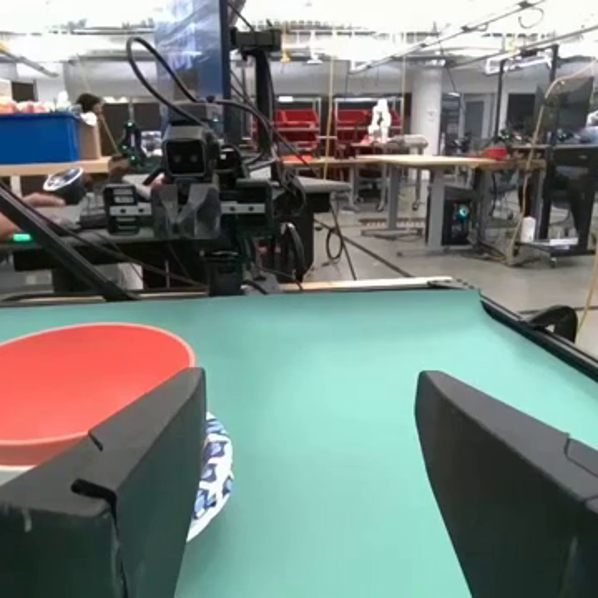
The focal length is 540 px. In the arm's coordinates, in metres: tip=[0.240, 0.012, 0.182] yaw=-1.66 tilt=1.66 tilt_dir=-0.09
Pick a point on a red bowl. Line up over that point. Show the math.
Red bowl: pixel (22, 399)
Going straight down, the gripper lands: below the image
Gap right in the image ~ -0.176 m
Gap up in the image ~ 0.231 m
Image right, in the arm's axes = (cos(yaw), sin(yaw)) = (cos(-1.66), sin(-1.66)) = (-0.089, -0.996)
Image up, in the arm's axes = (-sin(yaw), cos(yaw)) = (0.996, -0.089)
Move = gap right * image right + gap up * image up = -0.176 * (-0.089, -0.996) + 0.231 * (0.996, -0.089) = (0.246, 0.155) m
Goal = tip + move = (0.240, 0.012) + (0.246, 0.155) = (0.486, 0.167) m
Length of the move = sqrt(0.246**2 + 0.155**2) = 0.291 m
Lined up to begin with (within 0.02 m)? 0.291 >= 0.02, so no
